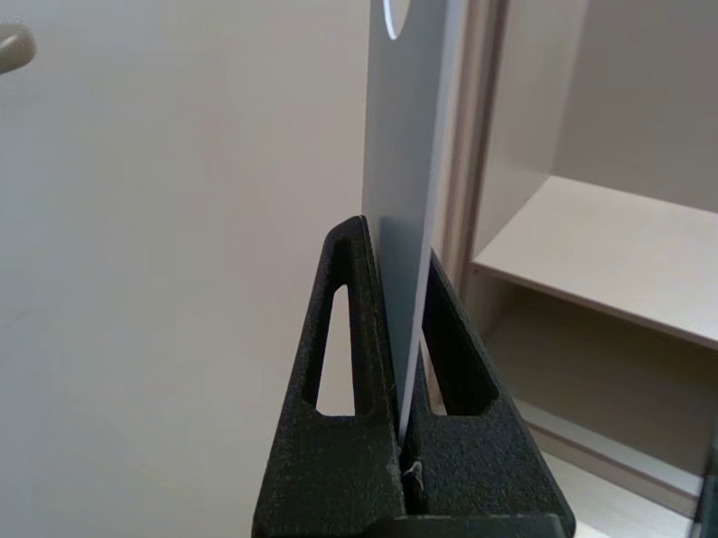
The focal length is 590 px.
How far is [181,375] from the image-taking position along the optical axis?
0.521 meters

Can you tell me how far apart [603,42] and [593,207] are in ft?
1.015

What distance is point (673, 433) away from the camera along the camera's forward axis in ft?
3.609

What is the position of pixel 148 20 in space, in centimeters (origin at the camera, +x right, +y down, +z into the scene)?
(-14.1, -16.7, 38.2)

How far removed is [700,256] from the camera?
3.495 ft

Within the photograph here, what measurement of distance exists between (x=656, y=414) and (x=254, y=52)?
1.017m

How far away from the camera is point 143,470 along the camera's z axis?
0.515 meters

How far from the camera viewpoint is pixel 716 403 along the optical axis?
1139 millimetres

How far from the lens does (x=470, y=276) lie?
44.20 inches

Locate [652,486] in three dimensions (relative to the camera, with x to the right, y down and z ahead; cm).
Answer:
(50.9, 37.8, 105.5)

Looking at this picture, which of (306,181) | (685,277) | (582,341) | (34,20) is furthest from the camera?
(582,341)

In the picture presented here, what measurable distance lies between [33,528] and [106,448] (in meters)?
0.075

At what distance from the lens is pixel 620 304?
1.000m

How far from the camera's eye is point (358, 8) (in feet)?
1.932

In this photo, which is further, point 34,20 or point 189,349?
point 189,349

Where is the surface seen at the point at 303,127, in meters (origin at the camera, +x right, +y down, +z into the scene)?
(-0.055, -0.138, 0.570)

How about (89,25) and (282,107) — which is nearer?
(89,25)

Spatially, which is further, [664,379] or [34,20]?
[664,379]

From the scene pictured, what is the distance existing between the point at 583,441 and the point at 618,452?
0.191ft

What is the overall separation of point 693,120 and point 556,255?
0.342 metres

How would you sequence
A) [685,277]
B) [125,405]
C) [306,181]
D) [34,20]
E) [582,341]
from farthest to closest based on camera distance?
[582,341]
[685,277]
[306,181]
[125,405]
[34,20]

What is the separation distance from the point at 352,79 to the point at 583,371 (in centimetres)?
85.4

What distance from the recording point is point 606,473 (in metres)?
1.089
